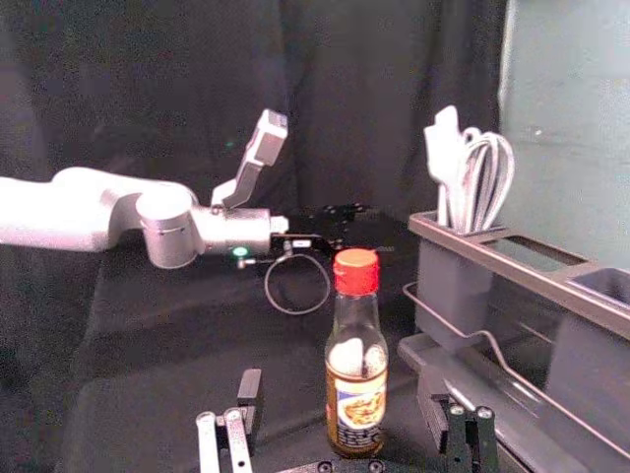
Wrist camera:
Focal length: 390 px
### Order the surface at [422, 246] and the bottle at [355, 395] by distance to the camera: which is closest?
bottle at [355, 395]

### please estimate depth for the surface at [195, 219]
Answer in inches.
17.4

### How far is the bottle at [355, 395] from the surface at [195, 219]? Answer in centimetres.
27.1

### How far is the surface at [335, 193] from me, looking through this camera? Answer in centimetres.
96.8

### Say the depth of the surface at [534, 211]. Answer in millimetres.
885

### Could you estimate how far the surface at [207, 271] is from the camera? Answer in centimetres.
63.3

